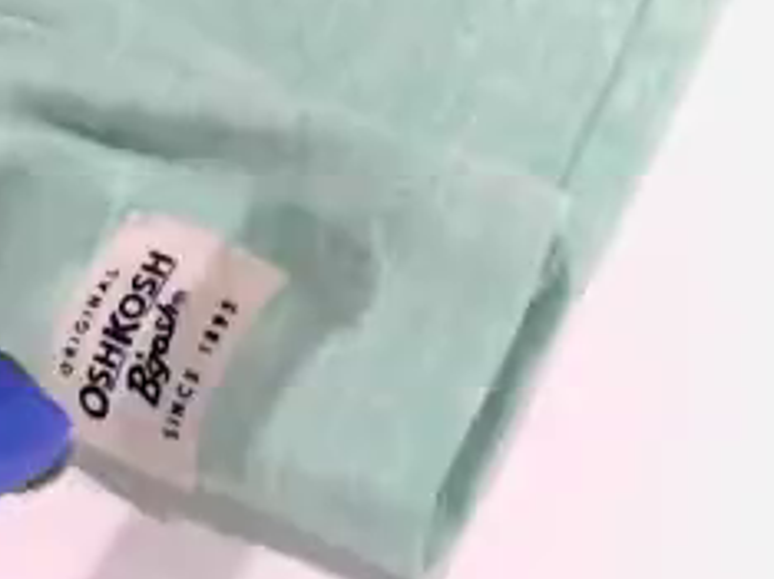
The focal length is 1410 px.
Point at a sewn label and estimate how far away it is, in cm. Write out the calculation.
Location: (150, 342)
Endpoints: (72, 307), (223, 374)
Size in the image = sqrt((223 - 72)^2 + (374 - 307)^2) = 165 px
Physical size ≈ 1.7 cm
Distance = focal length * physical size / size in the image = 1410 * 1.7 / 165 = 14.5 cm
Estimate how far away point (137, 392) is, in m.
0.14
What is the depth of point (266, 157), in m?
0.14
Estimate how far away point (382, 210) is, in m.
0.14
